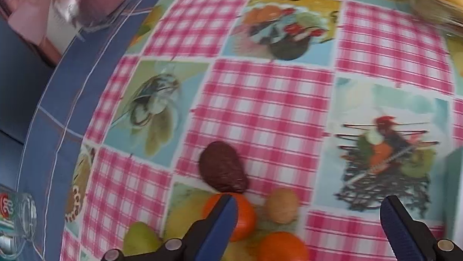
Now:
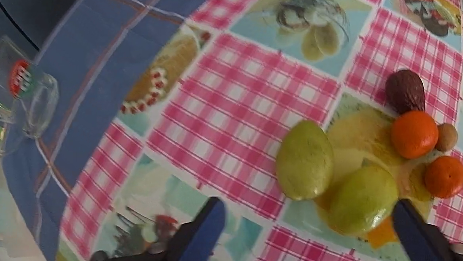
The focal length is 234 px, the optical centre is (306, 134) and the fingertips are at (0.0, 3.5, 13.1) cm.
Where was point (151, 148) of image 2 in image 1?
[83, 246]
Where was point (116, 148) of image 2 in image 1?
[69, 247]
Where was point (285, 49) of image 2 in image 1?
[134, 151]
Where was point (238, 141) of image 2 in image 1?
[119, 238]
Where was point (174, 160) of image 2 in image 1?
[94, 253]
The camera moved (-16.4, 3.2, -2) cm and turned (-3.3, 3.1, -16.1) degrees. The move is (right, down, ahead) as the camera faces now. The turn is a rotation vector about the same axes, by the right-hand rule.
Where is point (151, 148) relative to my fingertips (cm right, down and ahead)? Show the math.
In image 1: (83, 246)
Lens distortion: too large to triangulate
Depth by eye ~ 15.9 cm
Right of the camera ~ -12.7 cm
Down from the camera ~ 1.1 cm
From the fingertips = (right, down, depth) - fingertips = (-12.7, 1.1, 15.9) - (0.0, 3.5, 13.1) = (-12.7, -2.4, 2.8) cm
If I closed now, would that point be between the fingertips? no
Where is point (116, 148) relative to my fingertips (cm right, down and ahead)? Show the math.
In image 1: (69, 247)
Lens distortion: too large to triangulate
Depth by eye ~ 15.2 cm
Right of the camera ~ -16.4 cm
Down from the camera ~ 1.2 cm
From the fingertips = (right, down, depth) - fingertips = (-16.4, 1.2, 15.2) - (0.0, 3.5, 13.1) = (-16.4, -2.3, 2.1) cm
If I closed now, would that point be between the fingertips? no
